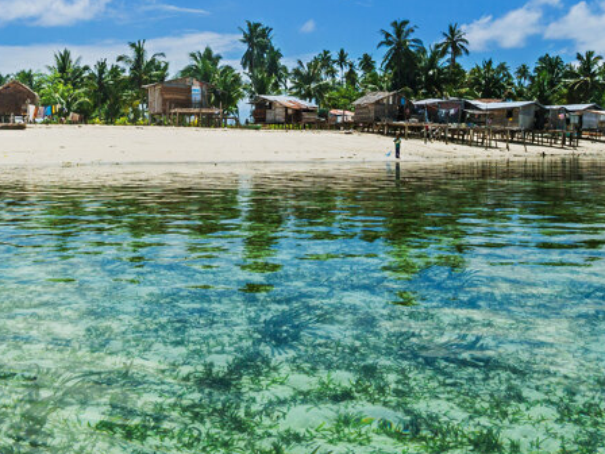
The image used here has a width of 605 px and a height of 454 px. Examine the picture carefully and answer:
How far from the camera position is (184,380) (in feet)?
21.9

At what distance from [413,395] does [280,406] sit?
1.22 metres

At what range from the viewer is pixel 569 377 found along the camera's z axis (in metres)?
7.03

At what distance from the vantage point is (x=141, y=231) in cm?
1591

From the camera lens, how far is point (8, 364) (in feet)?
22.7

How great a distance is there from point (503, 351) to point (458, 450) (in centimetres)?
262

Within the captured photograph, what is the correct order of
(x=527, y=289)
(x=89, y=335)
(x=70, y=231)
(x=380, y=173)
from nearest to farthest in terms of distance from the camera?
(x=89, y=335), (x=527, y=289), (x=70, y=231), (x=380, y=173)

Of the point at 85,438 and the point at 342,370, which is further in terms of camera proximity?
the point at 342,370

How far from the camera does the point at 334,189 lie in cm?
2927

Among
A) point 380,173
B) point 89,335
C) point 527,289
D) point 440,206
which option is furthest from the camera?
point 380,173

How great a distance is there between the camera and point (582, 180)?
1540 inches

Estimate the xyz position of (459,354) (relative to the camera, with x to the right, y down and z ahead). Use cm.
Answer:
(163, 132, 764)

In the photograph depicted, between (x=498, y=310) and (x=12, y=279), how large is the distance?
7.32 meters

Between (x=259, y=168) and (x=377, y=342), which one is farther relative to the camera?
(x=259, y=168)

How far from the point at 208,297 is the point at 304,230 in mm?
7062

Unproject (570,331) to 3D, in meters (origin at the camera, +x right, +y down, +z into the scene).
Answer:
(3.14, 1.20, 8.61)

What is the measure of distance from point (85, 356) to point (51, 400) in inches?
48.3

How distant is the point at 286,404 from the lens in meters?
6.20

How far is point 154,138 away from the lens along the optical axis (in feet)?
199

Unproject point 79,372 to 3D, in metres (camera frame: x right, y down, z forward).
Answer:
(-2.21, 1.40, 6.74)

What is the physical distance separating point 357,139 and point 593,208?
46.0m

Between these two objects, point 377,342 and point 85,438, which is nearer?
point 85,438

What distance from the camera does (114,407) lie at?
5.94m
